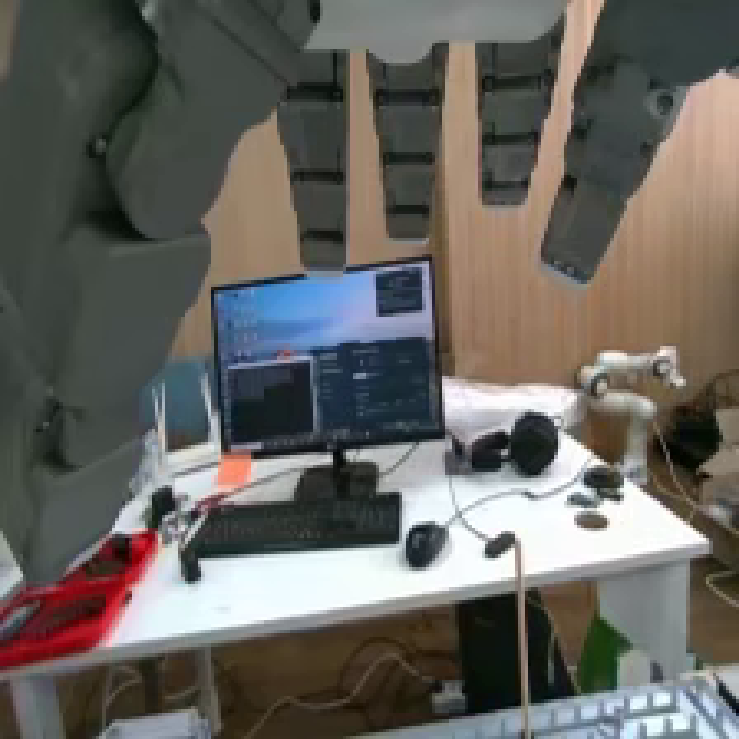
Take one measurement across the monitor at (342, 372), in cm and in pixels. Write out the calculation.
Real size ≈ 53.2 cm
Edges: (220, 383), (437, 364)
Apparent size = √((437 − 220)² + (383 − 364)²) = 218 px
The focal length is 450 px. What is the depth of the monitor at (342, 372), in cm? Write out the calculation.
Distance = focal length × real size ÷ apparent size = 450 × 53.2 ÷ 218 = 109.8 cm
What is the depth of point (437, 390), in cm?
106.7
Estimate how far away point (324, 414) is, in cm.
109.4
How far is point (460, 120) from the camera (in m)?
2.561
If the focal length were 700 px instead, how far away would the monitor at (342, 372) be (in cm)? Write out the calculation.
Distance = focal length × real size ÷ apparent size = 700 × 53.2 ÷ 218 = 170.8 cm
